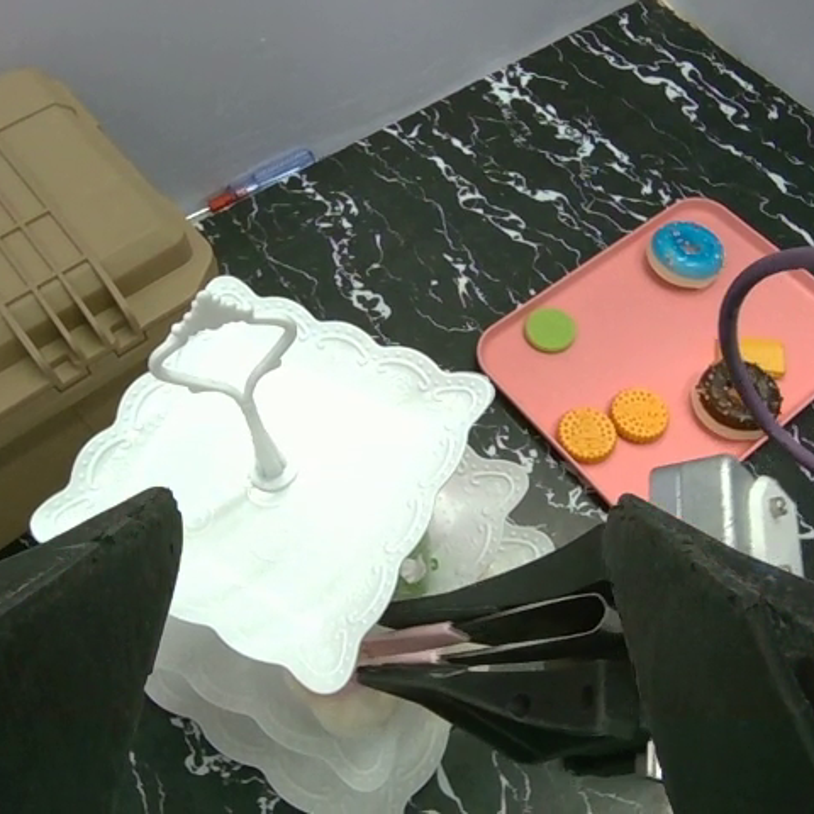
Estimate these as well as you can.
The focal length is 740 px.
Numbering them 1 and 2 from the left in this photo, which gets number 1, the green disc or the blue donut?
The green disc
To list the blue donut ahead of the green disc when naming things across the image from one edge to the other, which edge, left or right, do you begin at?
Right
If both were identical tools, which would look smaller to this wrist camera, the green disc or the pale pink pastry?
The green disc
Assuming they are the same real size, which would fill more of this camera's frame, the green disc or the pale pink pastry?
The pale pink pastry
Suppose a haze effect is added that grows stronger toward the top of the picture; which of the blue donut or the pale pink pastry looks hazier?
The blue donut
